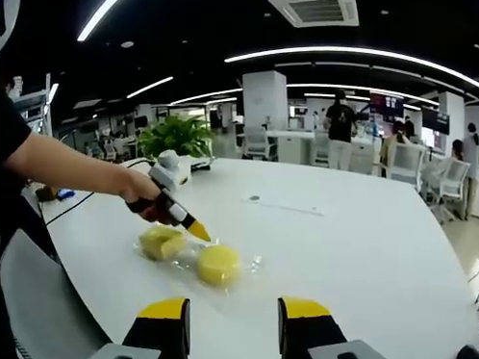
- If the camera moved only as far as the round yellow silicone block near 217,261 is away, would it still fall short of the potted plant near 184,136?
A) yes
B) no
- A
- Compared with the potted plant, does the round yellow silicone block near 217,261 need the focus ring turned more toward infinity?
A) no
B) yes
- A
